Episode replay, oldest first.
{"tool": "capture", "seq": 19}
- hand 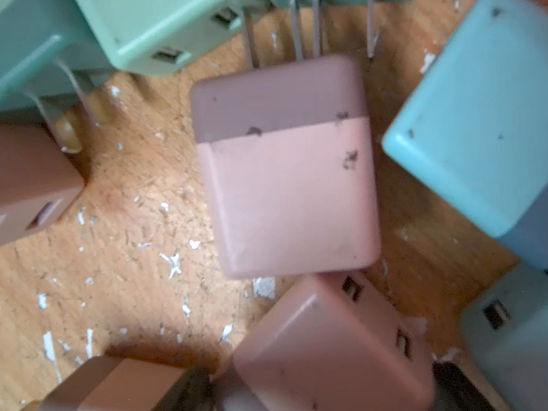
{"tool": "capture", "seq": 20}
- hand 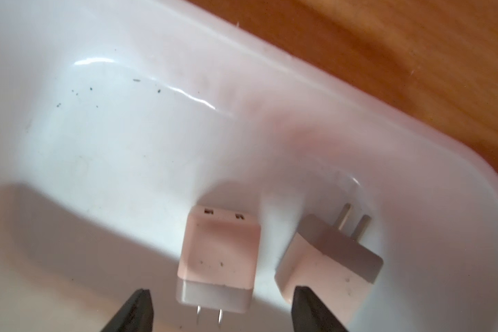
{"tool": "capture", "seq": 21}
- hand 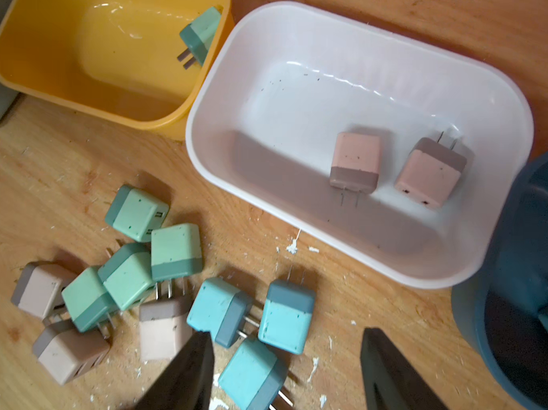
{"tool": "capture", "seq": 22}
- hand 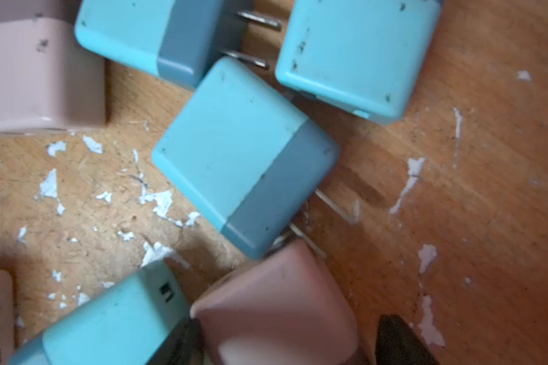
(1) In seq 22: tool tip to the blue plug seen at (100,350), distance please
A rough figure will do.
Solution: 2in in a straight line.
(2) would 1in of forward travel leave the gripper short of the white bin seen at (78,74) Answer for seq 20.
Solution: Yes
